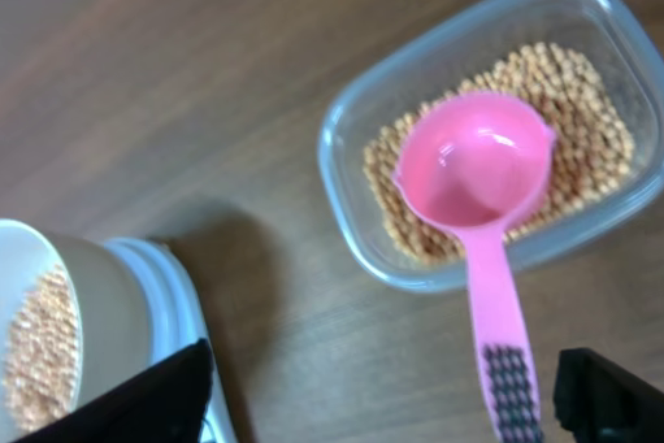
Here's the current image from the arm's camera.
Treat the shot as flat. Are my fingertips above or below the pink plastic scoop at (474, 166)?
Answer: In the shot, the fingertips are below the pink plastic scoop at (474, 166).
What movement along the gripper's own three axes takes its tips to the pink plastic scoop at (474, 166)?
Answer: Travel 41 mm to the right, 5 mm up and 127 mm forward.
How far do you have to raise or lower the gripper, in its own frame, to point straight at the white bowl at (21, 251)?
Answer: The gripper's vertical error to the white bowl at (21, 251), expressed in its own frame, is 81 mm down.
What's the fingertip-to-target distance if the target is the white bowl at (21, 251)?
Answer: It measures 341 mm.
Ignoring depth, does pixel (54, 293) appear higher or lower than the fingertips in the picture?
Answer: Pixel (54, 293) is higher in the picture.
